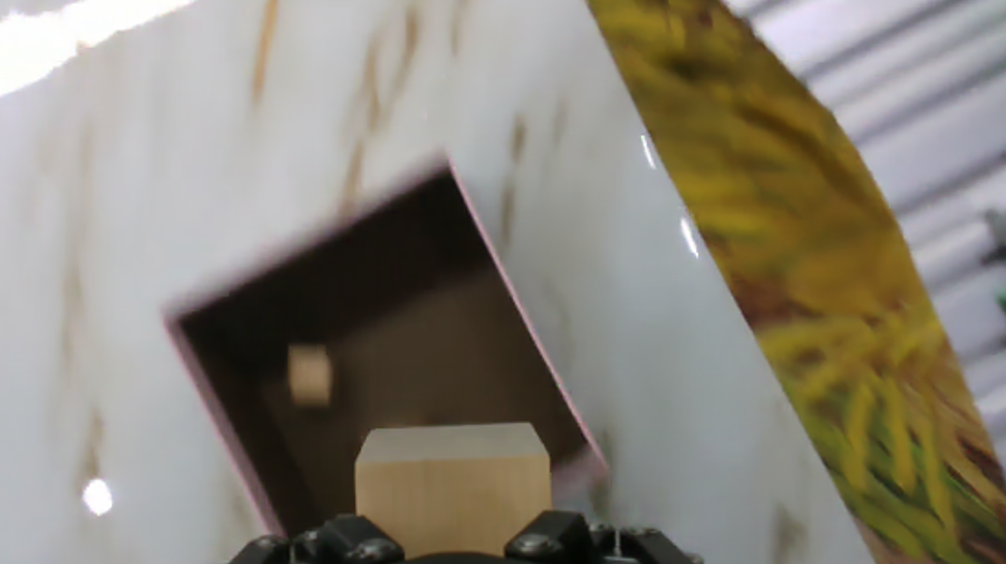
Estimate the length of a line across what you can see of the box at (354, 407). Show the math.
Physical size ≈ 15.4 cm
Opposite edges: (238, 467), (525, 320)
Apparent size = √((525 - 238)² + (467 - 320)²) = 322 px
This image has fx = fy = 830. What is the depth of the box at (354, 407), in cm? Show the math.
Distance from the camera = focal length · physical size / apparent size = 830 · 15.4 / 322 = 39.7 cm
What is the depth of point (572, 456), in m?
0.42
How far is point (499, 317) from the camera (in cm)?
41.9
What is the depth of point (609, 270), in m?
0.42
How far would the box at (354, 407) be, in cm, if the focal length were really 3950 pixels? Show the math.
Distance from the camera = focal length · physical size / apparent size = 3950 · 15.4 / 322 = 188.9 cm
